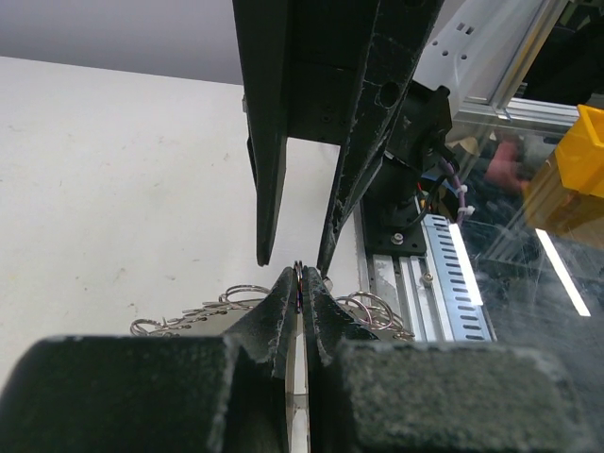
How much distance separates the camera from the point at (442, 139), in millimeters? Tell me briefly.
The distance from the camera to the point at (442, 139) is 383 millimeters.
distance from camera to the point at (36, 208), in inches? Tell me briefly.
Relative to the camera, the point at (36, 208) sits at a depth of 15.7 inches.
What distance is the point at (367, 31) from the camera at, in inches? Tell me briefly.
Relative to the camera, the point at (367, 31) sits at a depth of 5.4 inches.
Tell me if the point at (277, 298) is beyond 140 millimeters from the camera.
No.
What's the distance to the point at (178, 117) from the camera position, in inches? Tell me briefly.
Looking through the camera, the point at (178, 117) is about 21.4 inches away.
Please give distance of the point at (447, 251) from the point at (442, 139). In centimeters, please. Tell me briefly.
As the crow flies, the point at (447, 251) to the point at (442, 139) is 13.0 centimeters.
